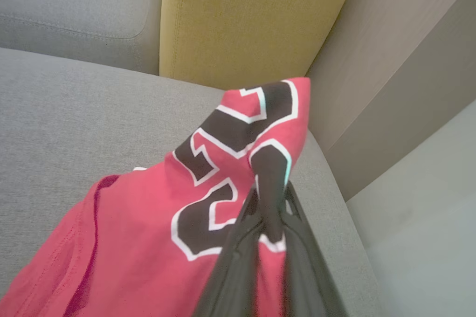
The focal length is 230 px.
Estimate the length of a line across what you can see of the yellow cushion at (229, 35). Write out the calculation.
True span ≈ 31.5 cm
Endpoints: (160, 35), (326, 35)
Span in pixels = 326 - 160 = 166 px
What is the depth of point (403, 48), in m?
0.339
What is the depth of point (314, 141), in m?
0.474
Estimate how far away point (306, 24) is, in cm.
41.8
